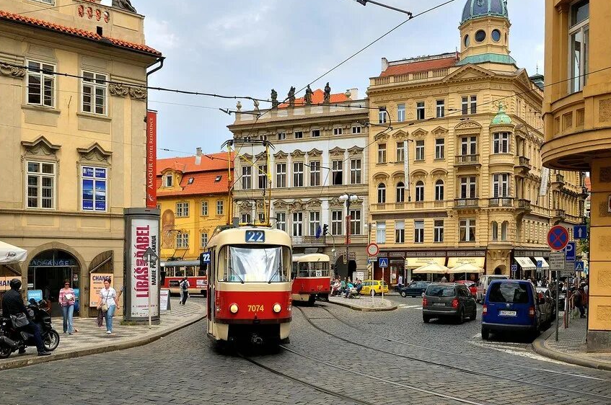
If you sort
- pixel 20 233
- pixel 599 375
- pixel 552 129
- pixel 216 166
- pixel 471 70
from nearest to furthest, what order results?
pixel 599 375 → pixel 552 129 → pixel 20 233 → pixel 471 70 → pixel 216 166

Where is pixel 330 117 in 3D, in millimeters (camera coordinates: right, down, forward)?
(2416, -8094, 66579)

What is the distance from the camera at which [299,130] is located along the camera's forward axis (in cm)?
6884

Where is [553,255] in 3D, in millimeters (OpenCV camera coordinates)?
(7897, 1687, 22153)

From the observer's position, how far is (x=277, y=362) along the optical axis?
1542 cm

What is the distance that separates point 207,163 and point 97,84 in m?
49.1

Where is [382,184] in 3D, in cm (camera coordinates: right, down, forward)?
(727, -173, 6568)

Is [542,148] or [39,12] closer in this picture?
[542,148]

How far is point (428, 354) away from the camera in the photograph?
1699 cm

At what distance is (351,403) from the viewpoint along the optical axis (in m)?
10.7

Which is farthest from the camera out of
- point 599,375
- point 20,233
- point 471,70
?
point 471,70

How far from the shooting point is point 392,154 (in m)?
65.0

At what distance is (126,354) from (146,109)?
1553 centimetres

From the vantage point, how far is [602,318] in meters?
16.8

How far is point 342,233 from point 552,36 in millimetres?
48943

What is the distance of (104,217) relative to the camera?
28.9 meters

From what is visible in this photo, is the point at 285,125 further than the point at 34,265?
Yes

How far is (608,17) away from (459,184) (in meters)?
46.8

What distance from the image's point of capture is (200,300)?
156 feet

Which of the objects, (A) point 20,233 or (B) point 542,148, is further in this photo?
(A) point 20,233

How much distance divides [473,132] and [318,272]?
1038 inches

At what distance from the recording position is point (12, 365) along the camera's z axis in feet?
49.5

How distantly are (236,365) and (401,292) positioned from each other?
42.6m
